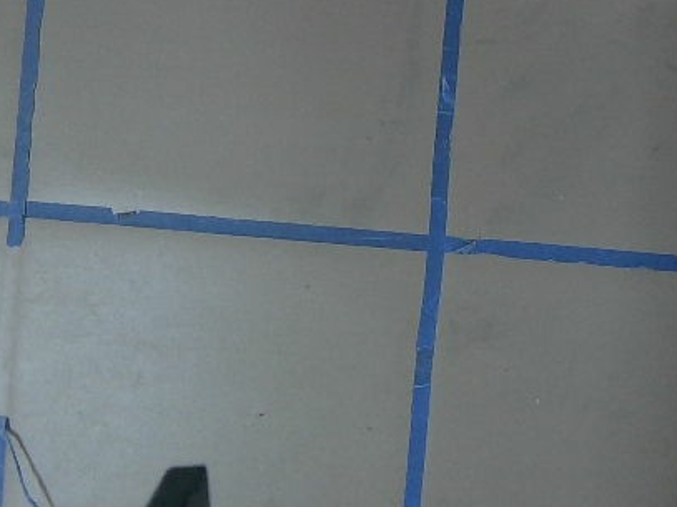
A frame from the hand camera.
| sensor-to-pixel column 85, row 501 distance | 47.7 centimetres |
| pixel column 666, row 2 z-depth | 43.1 centimetres |
| depth of pixel column 162, row 148 | 45.5 centimetres |
| camera-to-pixel column 228, row 205 distance | 45.6 centimetres |
| lens-to-pixel column 88, row 190 distance | 46.0 centimetres |
| distance from pixel column 604, row 329 to pixel column 644, row 77 | 15.0 centimetres |
